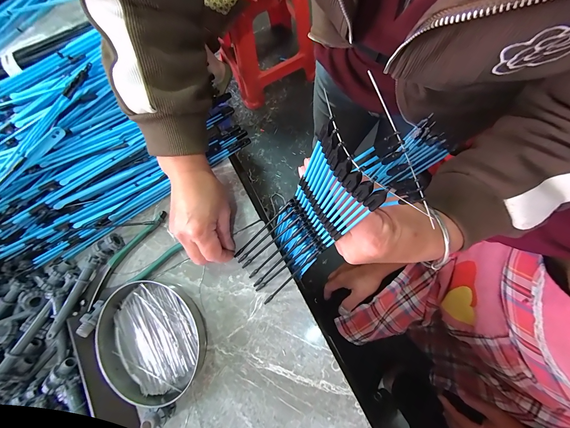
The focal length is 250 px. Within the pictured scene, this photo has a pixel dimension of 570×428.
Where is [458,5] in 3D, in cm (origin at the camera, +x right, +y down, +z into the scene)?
(8.8, -10.6, 12.6)

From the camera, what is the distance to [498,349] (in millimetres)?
366

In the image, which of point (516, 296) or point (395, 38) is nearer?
point (395, 38)

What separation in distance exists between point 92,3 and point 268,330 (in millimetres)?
349

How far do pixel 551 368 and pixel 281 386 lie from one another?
0.310 metres

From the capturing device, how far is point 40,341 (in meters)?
0.309

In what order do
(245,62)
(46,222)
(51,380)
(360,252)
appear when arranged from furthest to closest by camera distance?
(245,62), (46,222), (51,380), (360,252)

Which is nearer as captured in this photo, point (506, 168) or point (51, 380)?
point (506, 168)

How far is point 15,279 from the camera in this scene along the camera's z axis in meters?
0.308

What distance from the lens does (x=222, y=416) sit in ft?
0.915

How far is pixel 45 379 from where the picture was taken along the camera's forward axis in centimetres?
29.2

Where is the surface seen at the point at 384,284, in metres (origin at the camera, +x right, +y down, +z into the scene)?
(0.182, 0.129, 0.454)

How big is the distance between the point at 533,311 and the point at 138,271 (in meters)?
0.493

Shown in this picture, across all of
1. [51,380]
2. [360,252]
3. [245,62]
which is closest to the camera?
[360,252]

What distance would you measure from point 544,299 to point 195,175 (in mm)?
415

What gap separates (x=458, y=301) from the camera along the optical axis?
41.6 centimetres

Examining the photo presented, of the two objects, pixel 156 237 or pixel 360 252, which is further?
pixel 156 237

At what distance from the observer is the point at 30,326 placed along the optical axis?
294mm

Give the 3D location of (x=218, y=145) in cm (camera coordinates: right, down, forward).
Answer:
(-9.2, -9.5, 34.3)

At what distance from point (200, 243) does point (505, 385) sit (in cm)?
53.0

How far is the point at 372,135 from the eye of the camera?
671 mm

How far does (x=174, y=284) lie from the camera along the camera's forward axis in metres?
0.318

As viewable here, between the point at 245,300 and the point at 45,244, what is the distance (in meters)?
0.271
